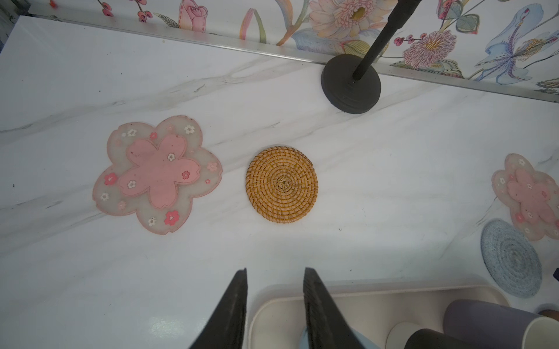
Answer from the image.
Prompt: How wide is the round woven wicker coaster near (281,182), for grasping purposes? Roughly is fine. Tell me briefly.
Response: Just about 11 centimetres.

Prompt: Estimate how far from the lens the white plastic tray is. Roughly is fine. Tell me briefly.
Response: 24 centimetres from the camera.

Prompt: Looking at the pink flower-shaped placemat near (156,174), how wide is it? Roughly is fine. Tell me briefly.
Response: Approximately 15 centimetres.

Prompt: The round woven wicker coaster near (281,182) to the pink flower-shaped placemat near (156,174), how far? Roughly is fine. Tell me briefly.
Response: roughly 17 centimetres

